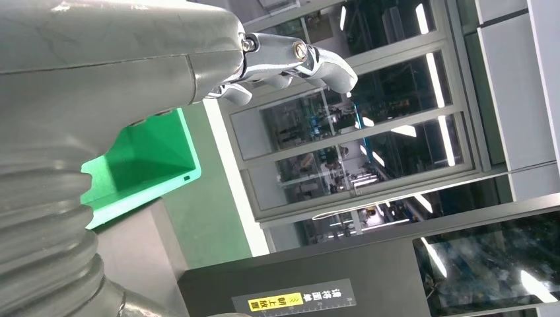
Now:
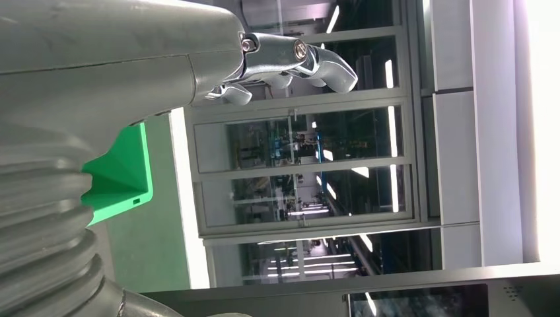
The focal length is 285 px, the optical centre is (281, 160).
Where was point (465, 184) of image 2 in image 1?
[531, 122]
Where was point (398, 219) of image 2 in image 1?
[456, 173]
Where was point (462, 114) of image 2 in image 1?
[517, 43]
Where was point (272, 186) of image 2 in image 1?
[317, 162]
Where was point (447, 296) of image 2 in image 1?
[537, 226]
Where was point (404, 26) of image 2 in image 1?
out of view
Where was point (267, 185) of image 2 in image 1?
[311, 162]
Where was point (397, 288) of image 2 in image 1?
[474, 224]
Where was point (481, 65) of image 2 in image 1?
out of view
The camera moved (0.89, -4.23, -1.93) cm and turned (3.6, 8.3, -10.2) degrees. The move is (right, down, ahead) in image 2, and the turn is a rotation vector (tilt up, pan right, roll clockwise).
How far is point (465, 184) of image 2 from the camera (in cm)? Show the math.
Same point in image 1: (531, 122)
Lens distortion: small
With the camera's turn undone = (531, 122) rotated by (-3.6, -8.3, 10.2) degrees = (466, 180)
Disparity in y = 180 - 184 = -4 px, too small to triangulate
Estimated depth ≈ 230.3 cm
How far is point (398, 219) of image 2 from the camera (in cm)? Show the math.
Same point in image 1: (456, 173)
Lens distortion: small
With the camera's turn undone = (456, 173) rotated by (-3.6, -8.3, 10.2) degrees = (399, 215)
Disparity in y = 215 - 219 = -4 px, too small to triangulate
Estimated depth ≈ 257.8 cm
